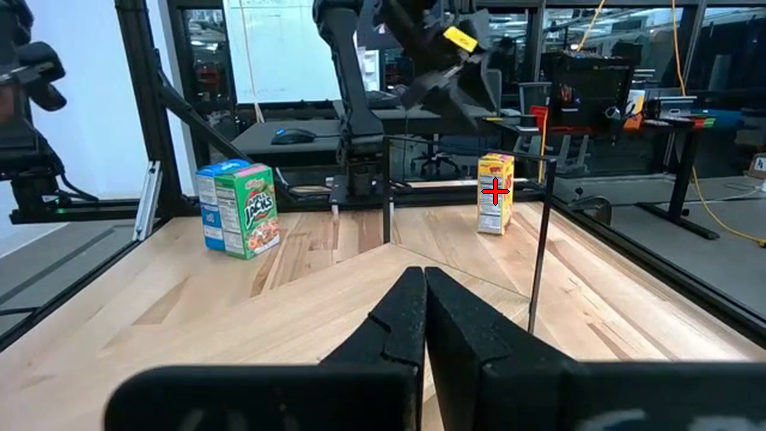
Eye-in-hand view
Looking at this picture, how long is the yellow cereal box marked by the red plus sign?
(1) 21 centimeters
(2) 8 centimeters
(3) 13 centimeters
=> (3)
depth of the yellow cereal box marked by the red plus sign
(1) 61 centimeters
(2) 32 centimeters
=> (1)
